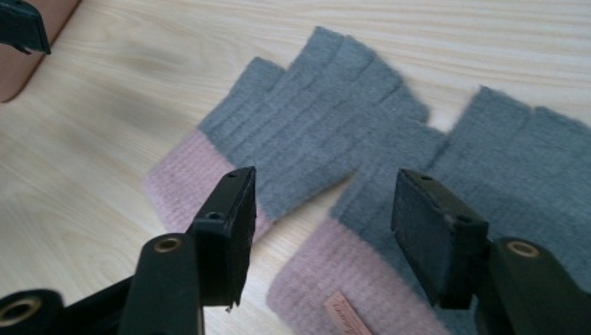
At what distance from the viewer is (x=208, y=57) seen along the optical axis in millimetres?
238

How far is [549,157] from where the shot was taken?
0.13 metres

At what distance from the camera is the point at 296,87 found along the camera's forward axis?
18.7 centimetres

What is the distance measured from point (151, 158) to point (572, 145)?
244 mm

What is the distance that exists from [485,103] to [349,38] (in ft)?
0.28

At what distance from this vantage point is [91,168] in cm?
24.6

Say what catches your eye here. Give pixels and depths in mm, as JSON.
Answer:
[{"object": "small label", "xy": [344, 310], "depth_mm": 130}]

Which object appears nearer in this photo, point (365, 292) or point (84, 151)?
point (365, 292)

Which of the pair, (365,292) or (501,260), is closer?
(501,260)

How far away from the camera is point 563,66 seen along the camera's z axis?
146mm

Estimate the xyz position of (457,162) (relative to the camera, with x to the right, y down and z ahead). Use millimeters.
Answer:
(75, -2, 140)

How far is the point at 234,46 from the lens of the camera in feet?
0.76

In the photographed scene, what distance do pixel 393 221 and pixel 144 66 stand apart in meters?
0.25

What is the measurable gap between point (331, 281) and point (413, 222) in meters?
0.06

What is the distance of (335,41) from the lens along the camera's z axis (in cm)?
18.7

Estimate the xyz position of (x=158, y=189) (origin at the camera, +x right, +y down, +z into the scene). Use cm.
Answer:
(-8.3, 1.3, 18.4)

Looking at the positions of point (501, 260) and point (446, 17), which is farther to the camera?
point (446, 17)

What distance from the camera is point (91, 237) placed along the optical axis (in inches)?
8.68
